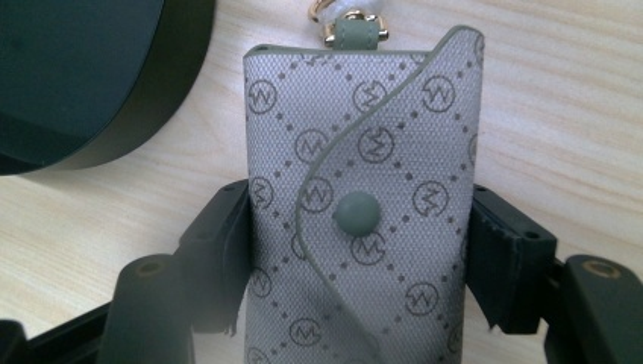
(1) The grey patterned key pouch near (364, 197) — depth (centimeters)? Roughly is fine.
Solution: The camera sees the grey patterned key pouch near (364, 197) at a depth of 8 cm.
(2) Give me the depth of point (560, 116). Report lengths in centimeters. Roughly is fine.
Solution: The camera is separated from point (560, 116) by 12 cm.
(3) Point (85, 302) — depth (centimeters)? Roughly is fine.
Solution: Along the camera's viewing axis, point (85, 302) is 15 cm out.
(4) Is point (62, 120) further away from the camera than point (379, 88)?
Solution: yes
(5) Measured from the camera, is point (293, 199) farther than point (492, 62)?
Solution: no
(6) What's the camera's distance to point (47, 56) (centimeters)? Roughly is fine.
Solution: Seen from the camera, point (47, 56) lies at a depth of 14 cm.
